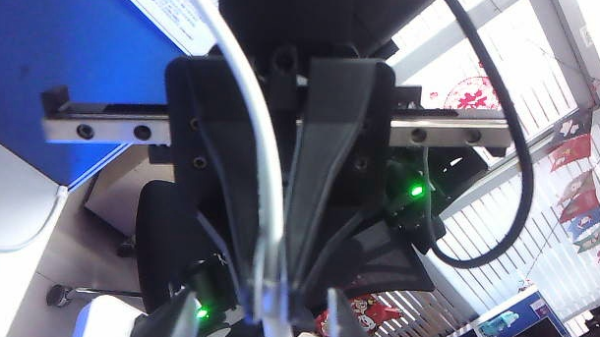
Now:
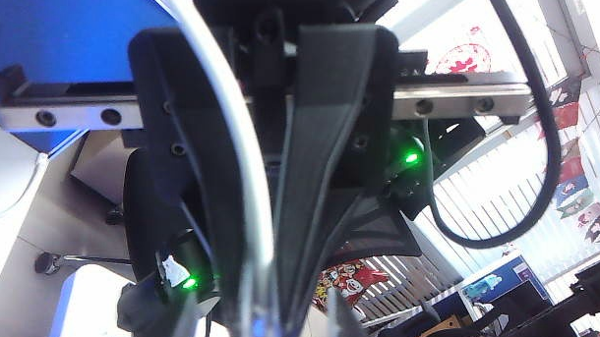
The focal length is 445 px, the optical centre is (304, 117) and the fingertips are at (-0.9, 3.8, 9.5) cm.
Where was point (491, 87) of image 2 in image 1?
[478, 121]
